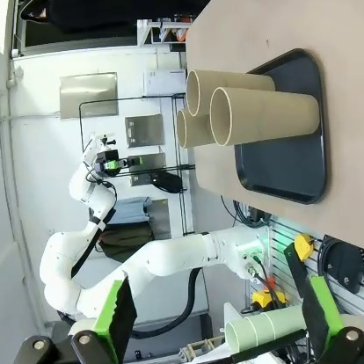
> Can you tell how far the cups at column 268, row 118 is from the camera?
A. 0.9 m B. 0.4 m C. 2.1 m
B
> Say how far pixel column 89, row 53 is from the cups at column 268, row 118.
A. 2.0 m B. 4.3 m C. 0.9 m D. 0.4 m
B
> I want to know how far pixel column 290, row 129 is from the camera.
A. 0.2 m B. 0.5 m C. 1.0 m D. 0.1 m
B
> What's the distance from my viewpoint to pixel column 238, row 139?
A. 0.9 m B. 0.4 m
B
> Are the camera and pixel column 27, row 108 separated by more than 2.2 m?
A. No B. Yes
B
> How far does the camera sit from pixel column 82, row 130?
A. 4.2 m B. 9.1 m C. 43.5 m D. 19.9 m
A
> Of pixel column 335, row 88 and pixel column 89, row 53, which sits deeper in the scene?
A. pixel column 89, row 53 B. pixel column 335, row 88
A
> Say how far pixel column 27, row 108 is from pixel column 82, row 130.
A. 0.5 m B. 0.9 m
B
